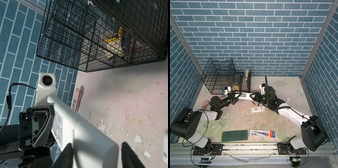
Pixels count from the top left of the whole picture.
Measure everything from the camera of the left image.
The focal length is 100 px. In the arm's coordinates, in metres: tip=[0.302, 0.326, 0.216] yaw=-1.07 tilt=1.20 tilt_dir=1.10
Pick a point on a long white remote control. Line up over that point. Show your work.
Long white remote control: at (83, 135)
Going straight down, the gripper lands at: (94, 147)
Gap right in the image ~ 0.009 m (as if seen from straight overhead; perspective puts the point's pixel left of the landing spot)
Gap up in the image ~ 0.010 m
Image right, in the arm's axes = (cos(yaw), sin(yaw)) = (cos(-1.07), sin(-1.07)) = (0.480, -0.877)
Image up, in the arm's axes = (-sin(yaw), cos(yaw)) = (0.877, 0.480)
Move = gap right * image right + gap up * image up = 0.009 * (0.480, -0.877) + 0.010 * (0.877, 0.480) = (0.013, -0.003) m
New position = tip + move = (0.302, 0.326) + (0.013, -0.003) = (0.315, 0.323) m
Distance to move = sqrt(0.013**2 + (-0.003)**2) = 0.013 m
Lined up to begin with (within 0.02 m)? 0.013 < 0.02, so yes
